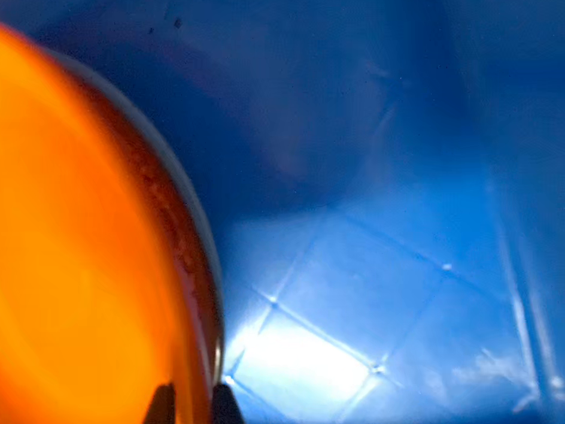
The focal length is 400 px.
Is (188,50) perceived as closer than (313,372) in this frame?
Yes

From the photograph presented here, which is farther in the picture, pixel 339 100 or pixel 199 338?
pixel 339 100

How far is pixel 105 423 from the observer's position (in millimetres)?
129

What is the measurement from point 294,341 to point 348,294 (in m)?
0.025

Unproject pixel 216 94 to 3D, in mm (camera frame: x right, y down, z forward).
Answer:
(-21, -34, 121)

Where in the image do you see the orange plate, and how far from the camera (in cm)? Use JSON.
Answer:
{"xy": [36, 228], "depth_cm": 12.1}

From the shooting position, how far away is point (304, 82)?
0.386ft

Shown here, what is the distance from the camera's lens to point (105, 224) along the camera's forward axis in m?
0.111

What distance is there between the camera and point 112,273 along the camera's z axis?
11.7 centimetres

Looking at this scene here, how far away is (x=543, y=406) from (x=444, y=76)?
0.306ft

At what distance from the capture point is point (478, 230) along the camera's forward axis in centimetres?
12.6

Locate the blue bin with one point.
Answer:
[509,109]

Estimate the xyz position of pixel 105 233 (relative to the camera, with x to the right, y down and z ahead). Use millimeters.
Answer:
(-53, 6, 112)

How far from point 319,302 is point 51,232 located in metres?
0.091

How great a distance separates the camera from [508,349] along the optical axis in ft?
0.444

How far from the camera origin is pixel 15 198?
4.68 inches

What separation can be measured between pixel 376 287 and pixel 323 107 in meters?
0.054

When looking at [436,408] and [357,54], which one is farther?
[436,408]

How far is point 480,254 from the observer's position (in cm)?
12.8
